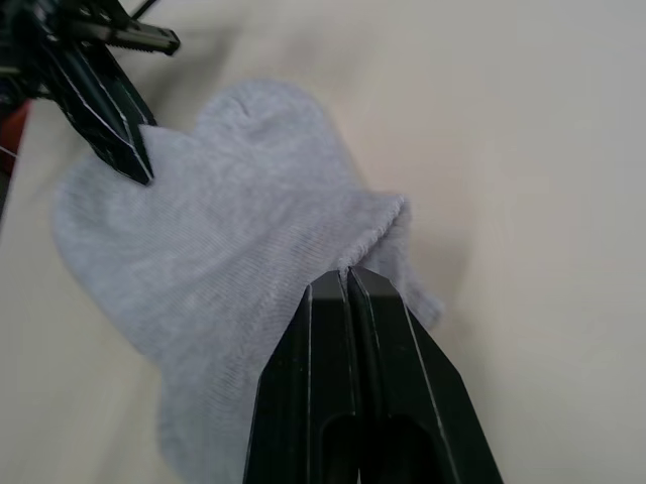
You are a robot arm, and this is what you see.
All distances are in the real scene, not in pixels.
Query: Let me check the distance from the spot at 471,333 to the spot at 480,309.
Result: 0.008 m
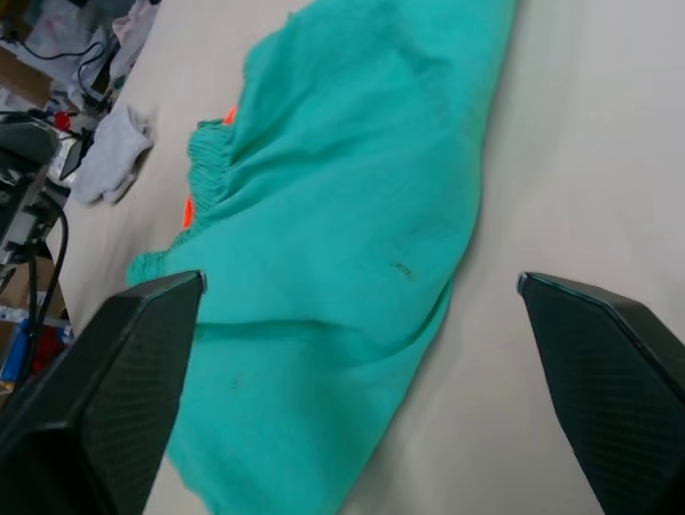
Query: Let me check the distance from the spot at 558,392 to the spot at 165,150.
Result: 0.433 m
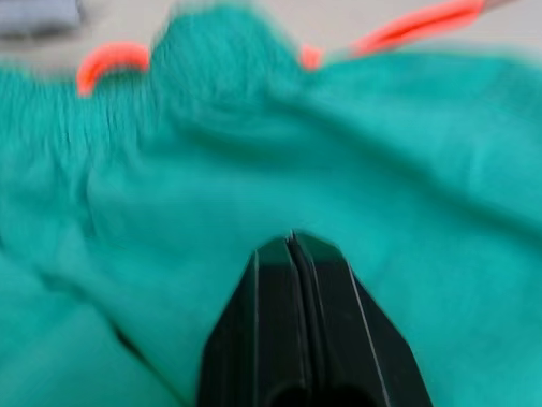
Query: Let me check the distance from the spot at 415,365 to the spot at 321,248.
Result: 0.027 m
